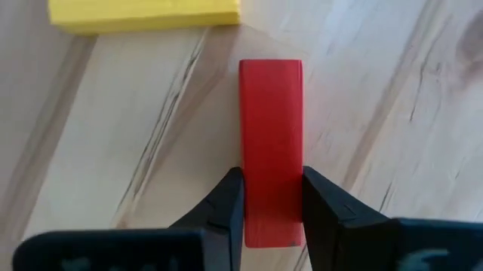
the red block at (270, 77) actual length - 7.3 centimeters
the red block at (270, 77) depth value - 9.2 centimeters
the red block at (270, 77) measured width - 2.3 centimeters
